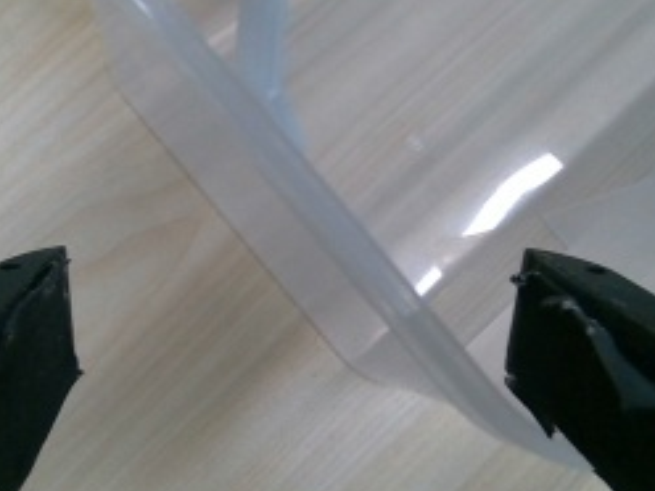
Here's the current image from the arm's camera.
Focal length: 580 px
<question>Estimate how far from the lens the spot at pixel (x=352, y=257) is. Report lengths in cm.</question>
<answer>approximately 11.0 cm</answer>
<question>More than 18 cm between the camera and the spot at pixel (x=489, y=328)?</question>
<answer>yes</answer>
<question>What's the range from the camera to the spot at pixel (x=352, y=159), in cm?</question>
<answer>approximately 21.6 cm</answer>
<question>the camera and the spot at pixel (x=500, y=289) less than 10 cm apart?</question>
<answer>no</answer>
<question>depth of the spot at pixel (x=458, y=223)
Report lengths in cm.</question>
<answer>approximately 22.3 cm</answer>
